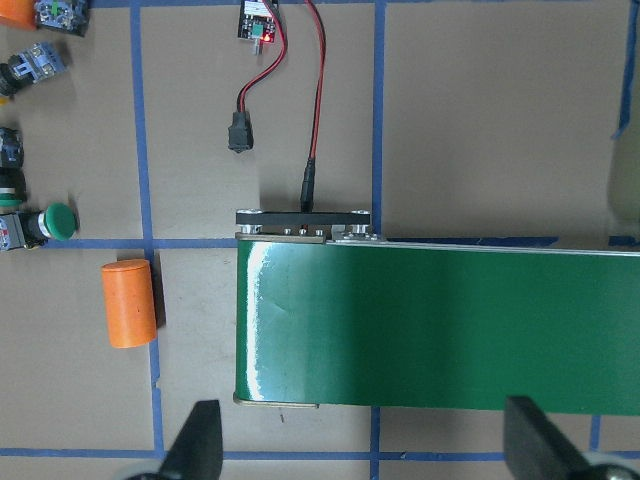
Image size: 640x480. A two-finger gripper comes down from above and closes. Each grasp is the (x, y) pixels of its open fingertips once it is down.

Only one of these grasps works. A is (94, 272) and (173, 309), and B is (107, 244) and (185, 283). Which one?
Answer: A

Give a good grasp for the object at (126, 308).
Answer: [[98, 300], [173, 298]]

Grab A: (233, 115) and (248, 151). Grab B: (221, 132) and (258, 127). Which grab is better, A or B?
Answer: B

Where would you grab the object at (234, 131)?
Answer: [[219, 130], [263, 132]]

